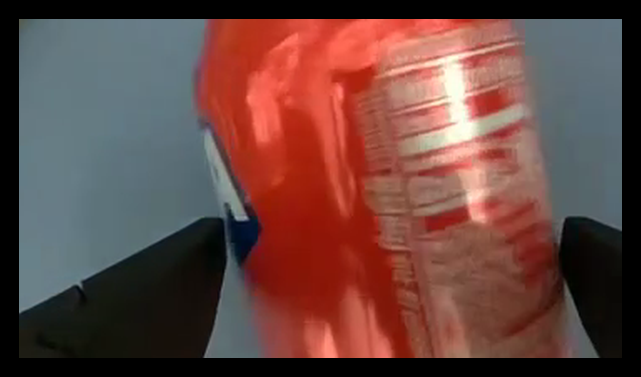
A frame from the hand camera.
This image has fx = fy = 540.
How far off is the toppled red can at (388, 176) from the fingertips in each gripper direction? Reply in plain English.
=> Approximately 0.003 meters left, 0.023 meters up and 0.021 meters back.
